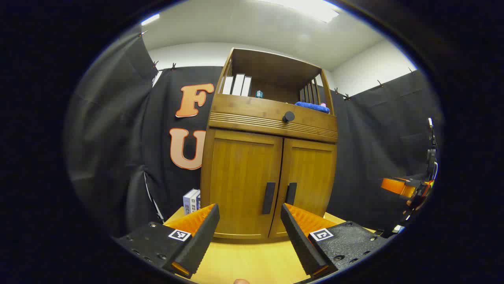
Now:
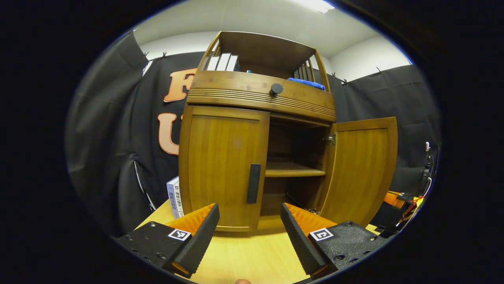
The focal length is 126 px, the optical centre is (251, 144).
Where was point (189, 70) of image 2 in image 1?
[200, 85]
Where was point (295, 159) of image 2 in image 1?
hidden
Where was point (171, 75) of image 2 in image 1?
[183, 89]
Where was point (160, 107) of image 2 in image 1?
[171, 122]
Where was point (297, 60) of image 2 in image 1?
[303, 79]
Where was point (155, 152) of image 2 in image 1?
[165, 164]
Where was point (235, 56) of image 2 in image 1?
[249, 78]
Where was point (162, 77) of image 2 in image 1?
[172, 90]
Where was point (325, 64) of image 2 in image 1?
[329, 80]
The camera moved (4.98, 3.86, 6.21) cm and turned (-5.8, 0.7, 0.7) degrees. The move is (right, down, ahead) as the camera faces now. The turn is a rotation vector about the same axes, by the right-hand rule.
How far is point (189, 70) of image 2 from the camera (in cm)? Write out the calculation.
Same point in image 1: (200, 85)
Lens distortion: too large to triangulate
Depth by eye ≈ 69.3 cm
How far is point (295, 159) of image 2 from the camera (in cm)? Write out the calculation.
Same point in image 1: hidden, so can't triangulate
Depth by eye ≈ 72.7 cm
